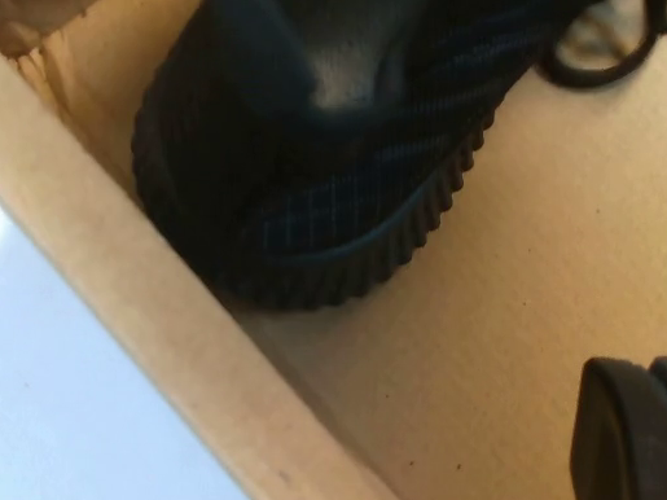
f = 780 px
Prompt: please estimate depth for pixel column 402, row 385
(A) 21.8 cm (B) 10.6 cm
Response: A

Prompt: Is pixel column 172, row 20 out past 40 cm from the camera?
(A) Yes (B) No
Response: B

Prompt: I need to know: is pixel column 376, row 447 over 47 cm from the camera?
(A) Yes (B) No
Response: B

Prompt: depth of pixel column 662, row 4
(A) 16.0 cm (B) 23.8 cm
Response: B

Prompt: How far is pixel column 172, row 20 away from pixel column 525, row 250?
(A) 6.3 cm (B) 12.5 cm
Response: B

